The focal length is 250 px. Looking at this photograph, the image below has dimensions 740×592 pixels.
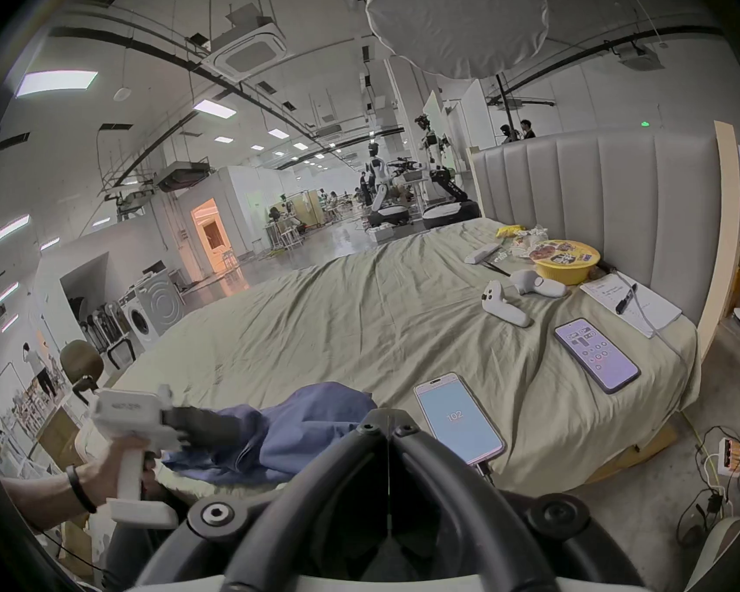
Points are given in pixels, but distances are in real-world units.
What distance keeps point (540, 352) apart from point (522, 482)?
0.706ft

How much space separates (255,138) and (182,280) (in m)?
4.97

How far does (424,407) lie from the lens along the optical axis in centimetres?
31.8

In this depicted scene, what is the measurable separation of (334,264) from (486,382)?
0.95 meters

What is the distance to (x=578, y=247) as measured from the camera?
0.48m

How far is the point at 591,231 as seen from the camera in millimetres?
458

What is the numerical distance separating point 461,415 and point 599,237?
577 mm

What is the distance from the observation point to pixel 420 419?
30.3cm

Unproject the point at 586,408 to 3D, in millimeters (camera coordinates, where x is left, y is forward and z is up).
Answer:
(-274, 210, -141)

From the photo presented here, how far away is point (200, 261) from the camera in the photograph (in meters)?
6.76

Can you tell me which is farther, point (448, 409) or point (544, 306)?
point (544, 306)

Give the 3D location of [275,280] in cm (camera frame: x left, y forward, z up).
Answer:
(50.8, 126.8, 8.5)

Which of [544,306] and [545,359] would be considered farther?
[544,306]

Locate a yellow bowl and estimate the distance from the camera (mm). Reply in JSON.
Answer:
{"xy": [567, 257], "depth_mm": 457}

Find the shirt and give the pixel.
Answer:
(314,420)

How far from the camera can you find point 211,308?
1236 mm

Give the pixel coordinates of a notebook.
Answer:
[632,309]

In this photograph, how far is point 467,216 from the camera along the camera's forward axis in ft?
8.93

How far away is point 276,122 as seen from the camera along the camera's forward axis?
6.03m

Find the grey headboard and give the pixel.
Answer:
[603, 198]

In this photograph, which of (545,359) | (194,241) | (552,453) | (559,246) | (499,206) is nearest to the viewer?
(552,453)
